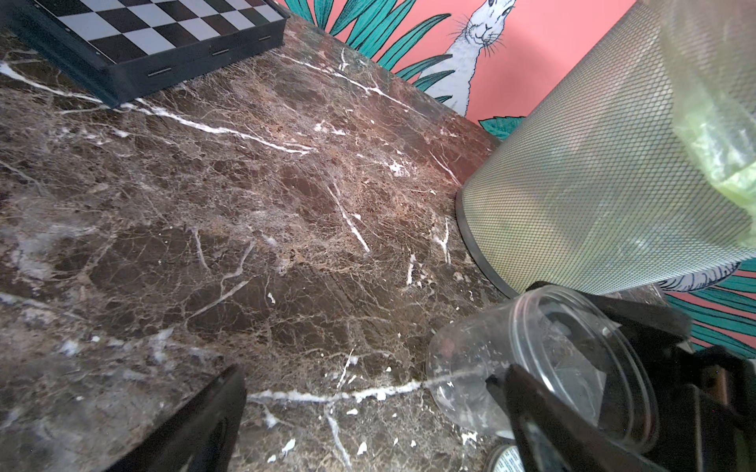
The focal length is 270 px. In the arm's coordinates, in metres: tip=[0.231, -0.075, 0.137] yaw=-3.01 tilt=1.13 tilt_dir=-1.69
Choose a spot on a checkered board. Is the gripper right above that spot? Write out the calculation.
Checkered board: pixel (130, 30)
Where the gripper would land: (288, 400)
Offset right in the image ≈ -0.192 m
Offset up in the image ≈ 0.257 m
Image right, in the arm's axes = (cos(yaw), sin(yaw)) = (cos(-3.01), sin(-3.01)) = (-0.991, -0.131)
Image up, in the arm's axes = (-sin(yaw), cos(yaw)) = (0.131, -0.991)
Move = offset right · image right + offset up · image up = -0.192 · (-0.991, -0.131) + 0.257 · (0.131, -0.991) = (0.224, -0.230) m
Target = tip + move = (0.231, -0.075) + (0.224, -0.230) = (0.455, -0.305) m
Distance to move = √(0.224² + (-0.230)²) = 0.321 m
Lined up (within 0.02 m)? 0.321 ≥ 0.02, so no
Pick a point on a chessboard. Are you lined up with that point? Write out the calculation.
Chessboard: pixel (151, 43)
Where the gripper would land: (288, 400)
Offset right in the image ≈ -0.174 m
Offset up in the image ≈ 0.253 m
Image right, in the arm's axes = (cos(yaw), sin(yaw)) = (cos(-3.01), sin(-3.01)) = (-0.991, -0.131)
Image up, in the arm's axes = (-sin(yaw), cos(yaw)) = (0.131, -0.991)
Move = offset right · image right + offset up · image up = -0.174 · (-0.991, -0.131) + 0.253 · (0.131, -0.991) = (0.206, -0.228) m
Target = tip + move = (0.231, -0.075) + (0.206, -0.228) = (0.437, -0.303) m
Distance to move = √(0.206² + (-0.228)²) = 0.307 m
Lined up (within 0.02 m)? 0.307 ≥ 0.02, so no
